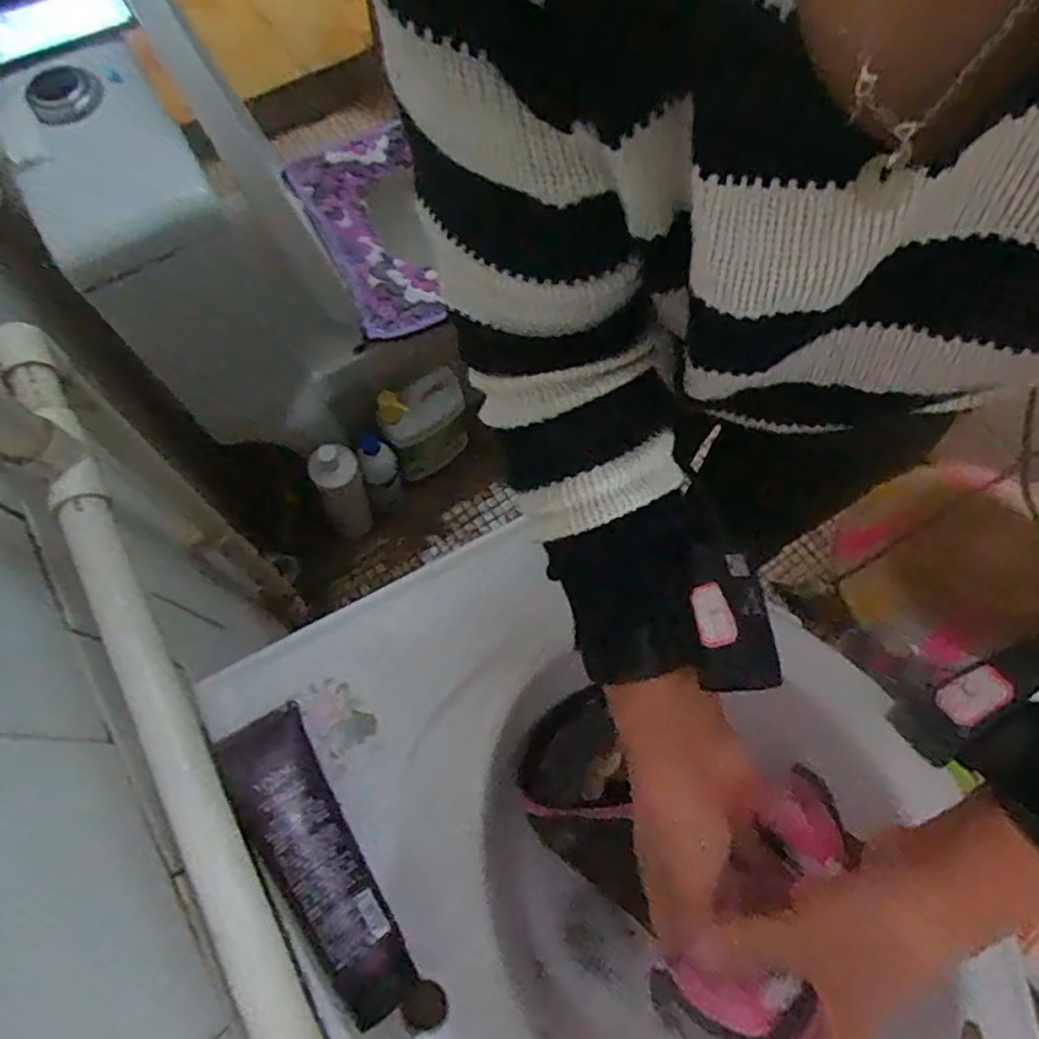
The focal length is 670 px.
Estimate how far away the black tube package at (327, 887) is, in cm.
41.4
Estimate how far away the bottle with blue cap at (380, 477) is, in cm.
109.1
